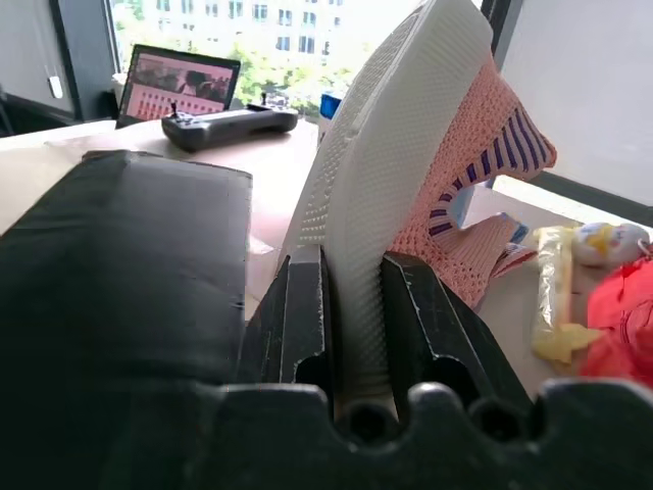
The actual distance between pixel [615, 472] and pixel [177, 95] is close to 87.9 cm.
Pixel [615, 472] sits 4.6 cm from the camera.
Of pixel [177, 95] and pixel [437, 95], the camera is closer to pixel [437, 95].
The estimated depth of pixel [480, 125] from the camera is 12.5 cm.
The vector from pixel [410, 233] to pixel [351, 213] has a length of 2.5 cm.
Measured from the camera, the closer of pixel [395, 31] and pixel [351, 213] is pixel [351, 213].
